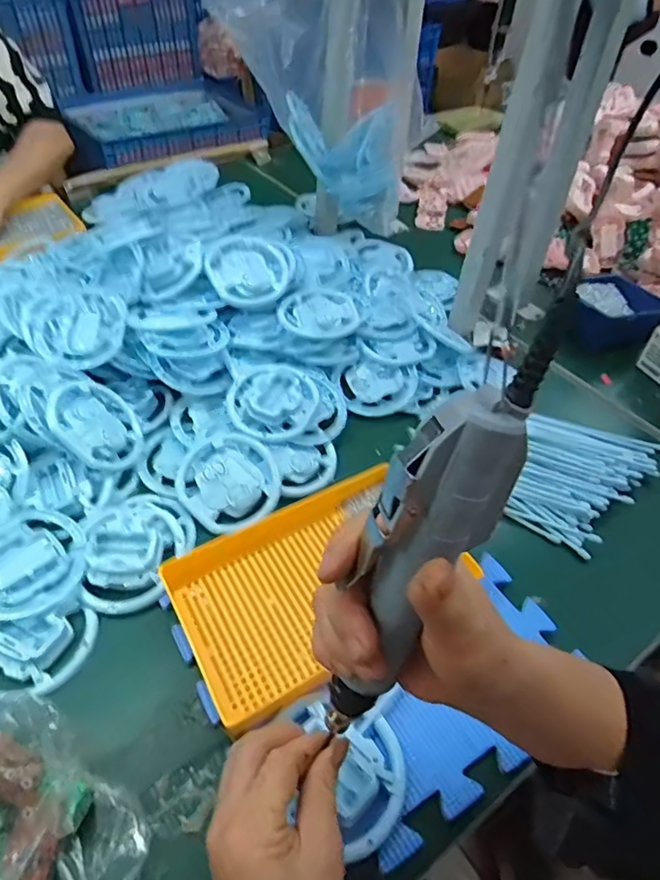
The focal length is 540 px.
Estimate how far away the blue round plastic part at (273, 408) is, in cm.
60.0
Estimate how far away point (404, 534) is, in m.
0.221
